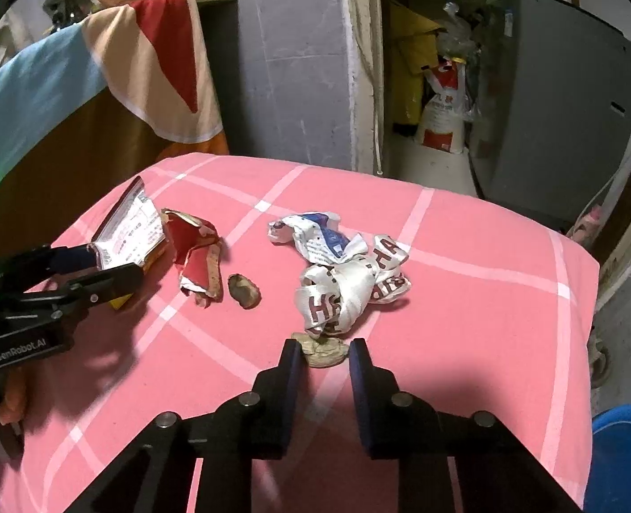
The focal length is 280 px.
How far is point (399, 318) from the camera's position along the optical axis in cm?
13.0

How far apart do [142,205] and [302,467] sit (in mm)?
183

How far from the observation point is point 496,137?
70.5cm

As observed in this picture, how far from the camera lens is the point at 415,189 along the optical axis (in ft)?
0.658

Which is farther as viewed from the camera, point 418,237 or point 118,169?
point 118,169

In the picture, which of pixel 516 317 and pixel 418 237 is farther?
pixel 418 237

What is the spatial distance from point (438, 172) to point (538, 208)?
0.481 m

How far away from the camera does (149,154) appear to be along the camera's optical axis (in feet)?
1.078

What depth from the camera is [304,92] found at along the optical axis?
47.1 cm

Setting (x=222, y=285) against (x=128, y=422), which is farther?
(x=222, y=285)

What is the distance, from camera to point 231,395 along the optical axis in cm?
11.2

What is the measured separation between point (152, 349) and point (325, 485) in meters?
0.117

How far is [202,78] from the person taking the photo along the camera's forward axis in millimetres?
352

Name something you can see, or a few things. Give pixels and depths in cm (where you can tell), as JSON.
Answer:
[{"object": "torn red wrapper", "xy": [196, 255], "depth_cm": 15.5}, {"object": "blue bin", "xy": [627, 465]}, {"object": "small brown scrap", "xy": [323, 355], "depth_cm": 11.7}, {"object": "crumpled white wrapper", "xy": [350, 277], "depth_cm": 12.1}]

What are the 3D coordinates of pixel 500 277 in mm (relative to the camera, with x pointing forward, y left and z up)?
(129, -104, -10)

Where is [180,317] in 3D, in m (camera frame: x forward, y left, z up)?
(0.146, 0.080, -0.035)

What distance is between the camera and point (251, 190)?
0.706 ft

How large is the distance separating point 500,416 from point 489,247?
10.3cm
